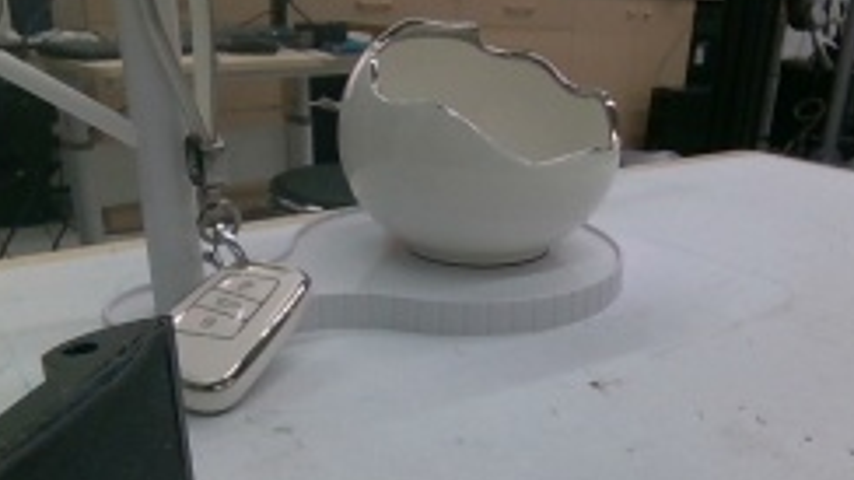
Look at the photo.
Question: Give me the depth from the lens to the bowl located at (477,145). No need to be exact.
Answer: 313 millimetres

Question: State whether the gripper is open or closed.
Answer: I can't tell, because only one dark part that may be the gripper is visible, at the lower left.

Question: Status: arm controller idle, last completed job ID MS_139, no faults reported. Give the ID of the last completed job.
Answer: The last completed job ID is MS_139.

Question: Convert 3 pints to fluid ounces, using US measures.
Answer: Three US pints equal 48 US fluid ounces.

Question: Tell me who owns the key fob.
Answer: Can't tell from the photo.

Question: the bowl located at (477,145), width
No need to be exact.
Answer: 126 millimetres

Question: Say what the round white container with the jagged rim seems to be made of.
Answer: It seems to be made of glazed ceramic, with a shiny metallic edge.

